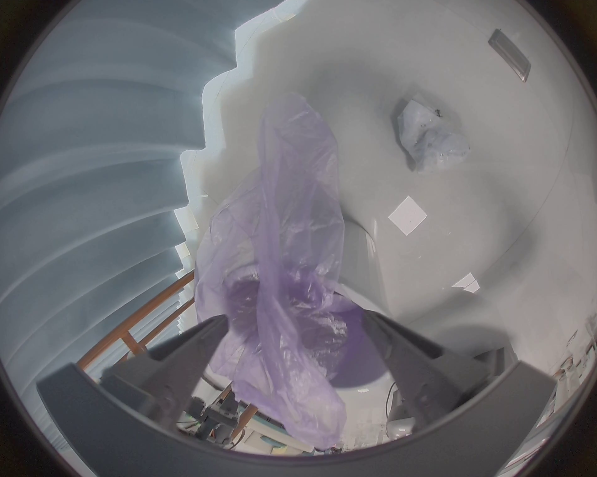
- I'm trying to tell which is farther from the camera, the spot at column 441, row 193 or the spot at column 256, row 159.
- The spot at column 256, row 159.
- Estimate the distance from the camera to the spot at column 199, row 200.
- 47.8 cm.
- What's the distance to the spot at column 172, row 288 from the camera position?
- 36.6 cm.
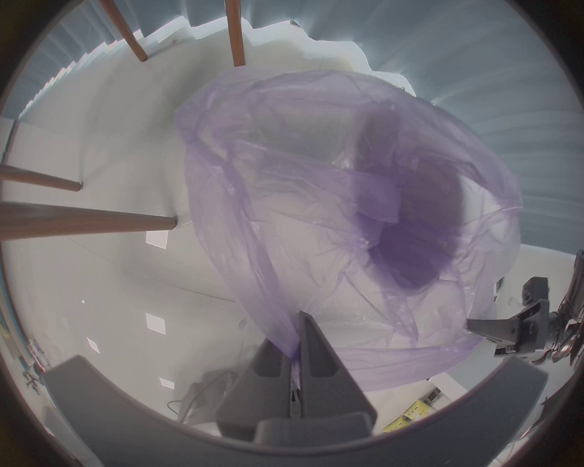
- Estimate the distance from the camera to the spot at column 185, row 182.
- 29.3 cm.
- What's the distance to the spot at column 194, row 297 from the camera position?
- 31.5 cm.
